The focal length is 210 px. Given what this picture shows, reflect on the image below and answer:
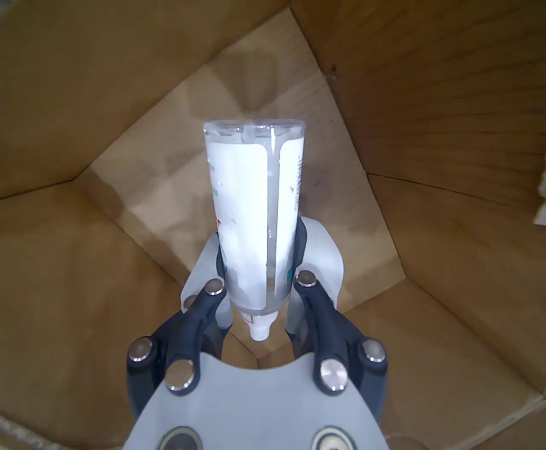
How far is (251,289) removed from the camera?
100mm

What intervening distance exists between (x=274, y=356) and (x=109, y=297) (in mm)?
207

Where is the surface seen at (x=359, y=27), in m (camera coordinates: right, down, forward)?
(0.047, -0.101, 0.097)

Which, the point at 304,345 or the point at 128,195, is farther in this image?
the point at 128,195

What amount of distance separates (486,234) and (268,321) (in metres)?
0.135

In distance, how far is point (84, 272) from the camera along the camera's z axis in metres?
0.138

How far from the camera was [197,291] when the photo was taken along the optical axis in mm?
87

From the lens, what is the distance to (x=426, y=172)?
0.124 metres

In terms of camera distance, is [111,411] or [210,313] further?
[111,411]

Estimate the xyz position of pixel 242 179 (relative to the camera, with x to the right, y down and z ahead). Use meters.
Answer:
(-0.010, -0.016, 0.076)

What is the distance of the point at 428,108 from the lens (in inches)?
3.72

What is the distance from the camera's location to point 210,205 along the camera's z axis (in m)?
0.191

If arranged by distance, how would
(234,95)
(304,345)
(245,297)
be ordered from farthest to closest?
1. (234,95)
2. (245,297)
3. (304,345)

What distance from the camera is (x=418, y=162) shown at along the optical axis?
12.5 centimetres

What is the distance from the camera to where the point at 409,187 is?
149 mm

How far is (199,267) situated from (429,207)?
15.9 centimetres

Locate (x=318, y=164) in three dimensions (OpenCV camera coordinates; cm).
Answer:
(4.6, -5.4, 18.7)

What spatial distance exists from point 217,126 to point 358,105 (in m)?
0.121

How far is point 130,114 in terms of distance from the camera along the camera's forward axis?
140mm

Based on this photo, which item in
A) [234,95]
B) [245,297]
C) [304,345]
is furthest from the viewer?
[234,95]

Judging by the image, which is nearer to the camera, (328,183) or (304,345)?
(304,345)

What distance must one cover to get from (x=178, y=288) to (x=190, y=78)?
192 millimetres

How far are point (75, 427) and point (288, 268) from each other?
0.421 ft
